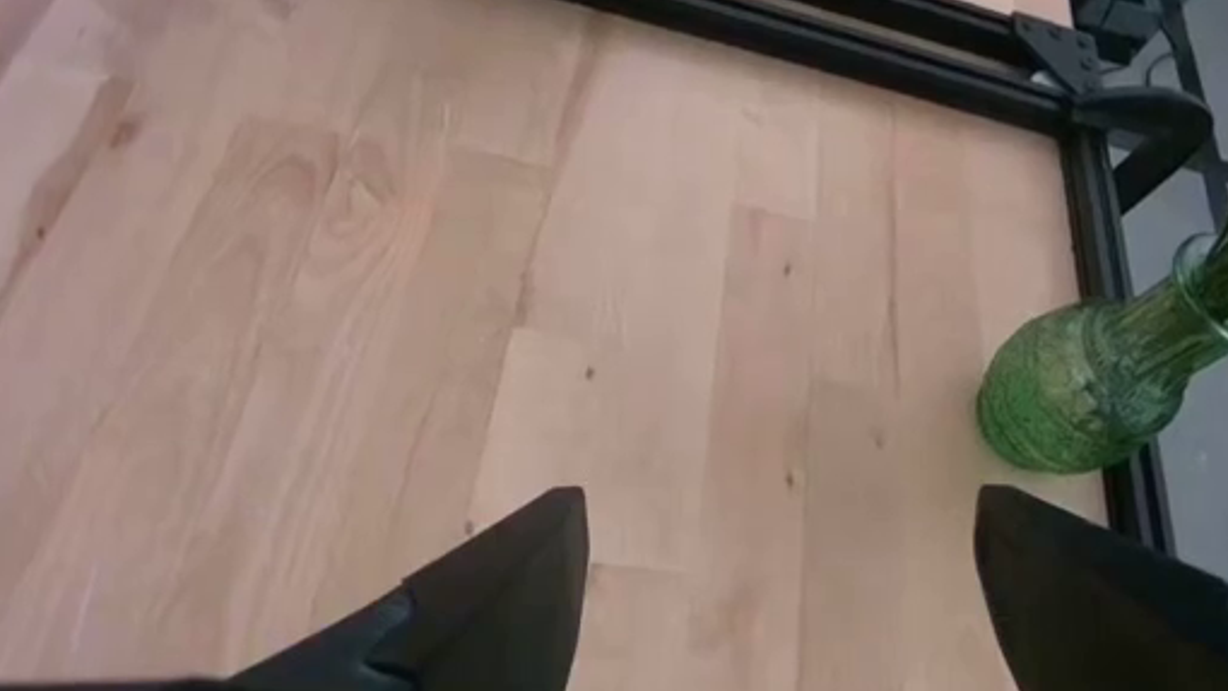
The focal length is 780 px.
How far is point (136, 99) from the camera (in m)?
0.34
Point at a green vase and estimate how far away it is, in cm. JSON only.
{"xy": [1094, 369], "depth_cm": 32.6}
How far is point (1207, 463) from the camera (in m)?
1.51
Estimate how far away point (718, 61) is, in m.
0.44
